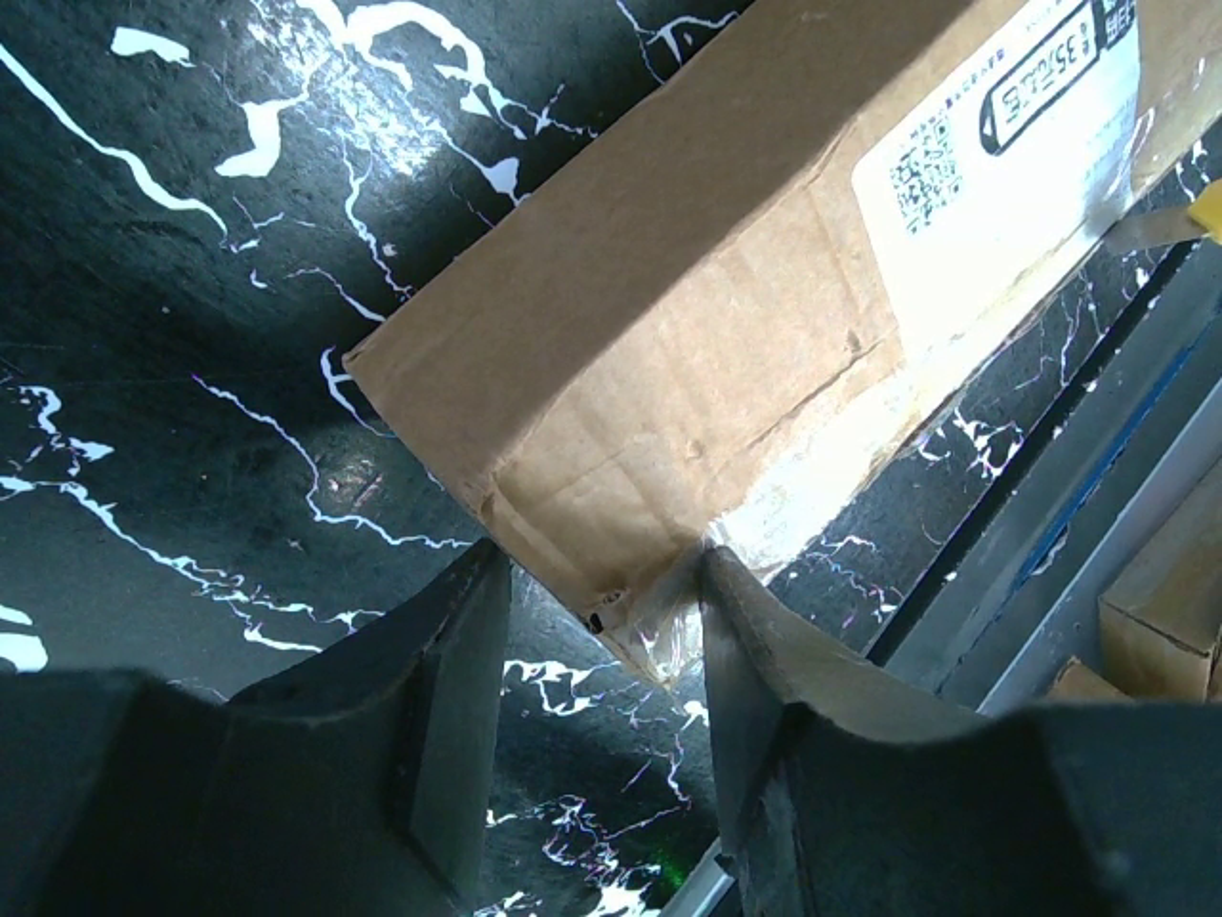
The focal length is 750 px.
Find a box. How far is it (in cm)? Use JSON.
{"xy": [690, 348], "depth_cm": 12.1}
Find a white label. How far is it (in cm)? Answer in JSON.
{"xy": [1007, 167], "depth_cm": 14.0}
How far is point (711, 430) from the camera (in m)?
0.130
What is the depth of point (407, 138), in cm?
15.1
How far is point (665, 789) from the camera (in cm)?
29.5
